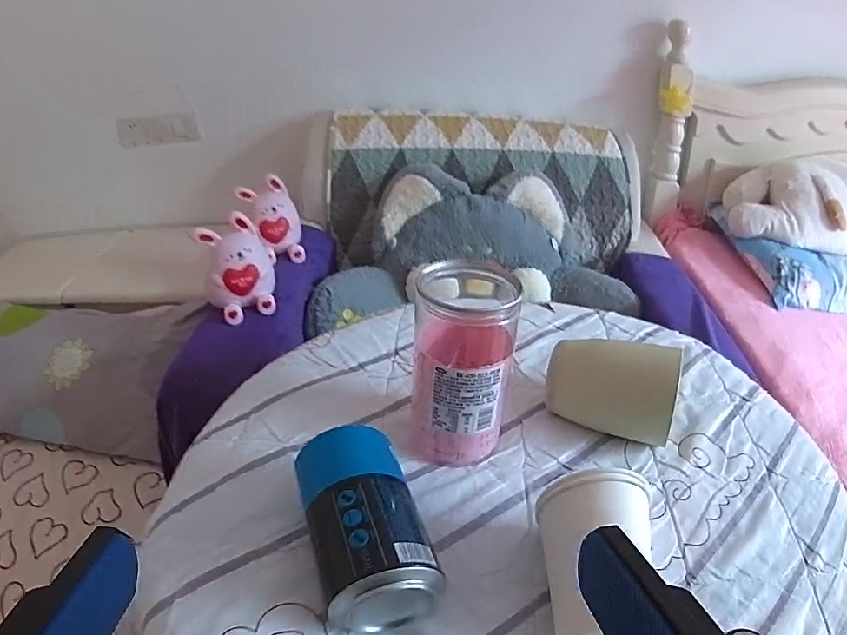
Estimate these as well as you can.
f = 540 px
Give me the direct distance from the blue can at 377,564 to the white paper cup at 585,501. I need it in millimetres. Answer in JSON.
Answer: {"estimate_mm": 119}
how long the pink jar in real life
I need it in millimetres. Answer in JSON.
Answer: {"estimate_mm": 144}
how wide would u say the pink jar is
I need it in millimetres. Answer in JSON.
Answer: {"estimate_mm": 62}
Would a ruler show the blue can as wider than 46mm? Answer in JSON.
Answer: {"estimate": true}
Which one is closer to the lens, the pink jar or the blue can, in this image? Answer in JSON.
Answer: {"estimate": "blue can"}
Give me the depth of the white paper cup at 585,501. I need it in millimetres. Answer in JSON.
Answer: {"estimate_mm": 270}
